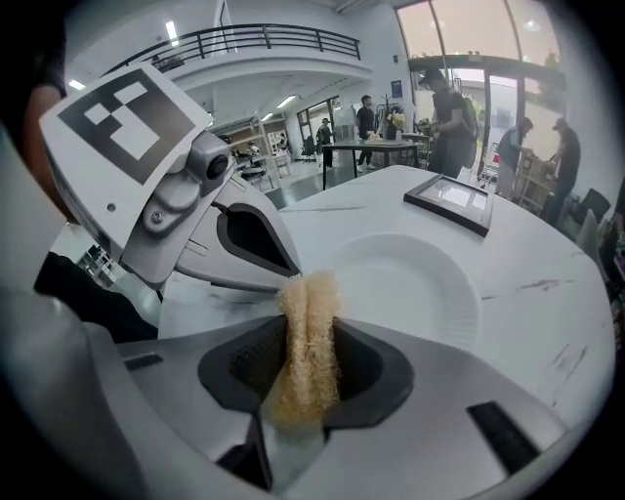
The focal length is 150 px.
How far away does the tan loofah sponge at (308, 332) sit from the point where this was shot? 8.9 cm
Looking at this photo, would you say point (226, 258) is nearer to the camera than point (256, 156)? yes
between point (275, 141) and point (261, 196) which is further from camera point (275, 141)
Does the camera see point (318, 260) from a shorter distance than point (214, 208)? no
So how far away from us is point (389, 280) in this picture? 13.7 cm
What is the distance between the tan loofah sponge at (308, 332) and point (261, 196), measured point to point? 12.1 cm
